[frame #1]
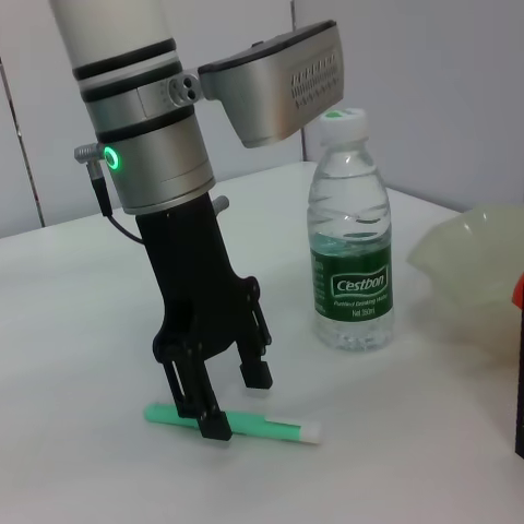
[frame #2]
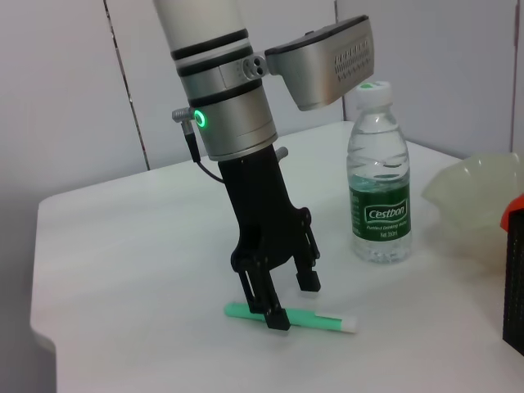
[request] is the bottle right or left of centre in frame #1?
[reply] right
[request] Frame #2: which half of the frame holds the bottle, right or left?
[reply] right
